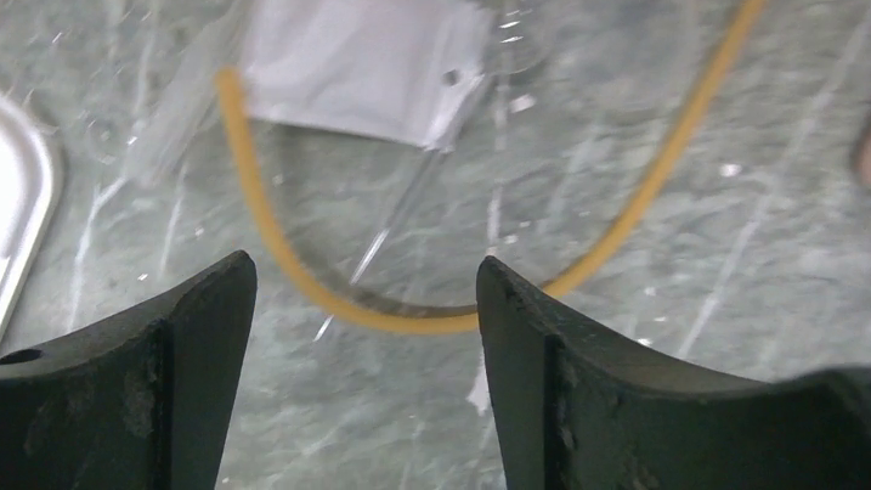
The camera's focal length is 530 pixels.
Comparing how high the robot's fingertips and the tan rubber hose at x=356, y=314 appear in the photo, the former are higher.
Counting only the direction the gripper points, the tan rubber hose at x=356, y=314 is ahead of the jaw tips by 0.027 m.
